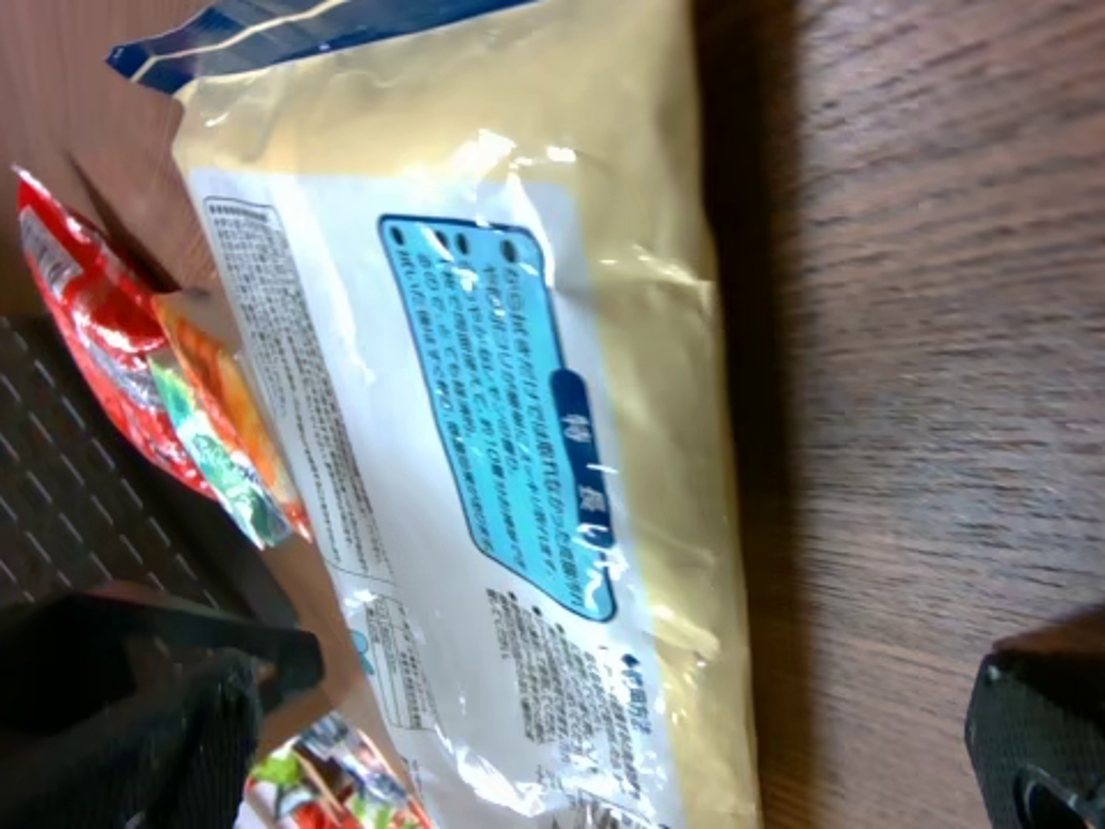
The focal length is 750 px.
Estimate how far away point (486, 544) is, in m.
0.12
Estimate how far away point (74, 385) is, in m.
0.55
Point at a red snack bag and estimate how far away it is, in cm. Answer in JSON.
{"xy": [100, 298], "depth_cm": 30.1}
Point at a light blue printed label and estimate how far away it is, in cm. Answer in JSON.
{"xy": [509, 399], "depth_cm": 10.0}
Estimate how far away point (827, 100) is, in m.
0.07
